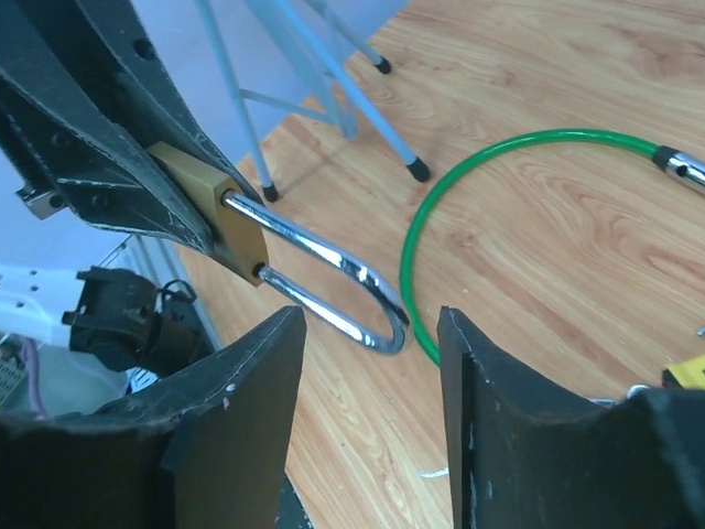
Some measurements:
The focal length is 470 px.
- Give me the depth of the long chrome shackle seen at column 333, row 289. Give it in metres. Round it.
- approximately 0.52 meters
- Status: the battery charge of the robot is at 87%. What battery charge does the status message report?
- The status message reports a battery charge of 87%.
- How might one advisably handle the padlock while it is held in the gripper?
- It is advisable to keep a firm grip on the body of the padlock so that it does not slip or rotate.
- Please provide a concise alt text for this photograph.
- A robotic gripper holds a brass-coloured padlock with a shiny U-shaped shackle, while a green cable lies nearby.
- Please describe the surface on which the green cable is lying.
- The green cable is lying on a light brown surface with a wood-grain pattern.
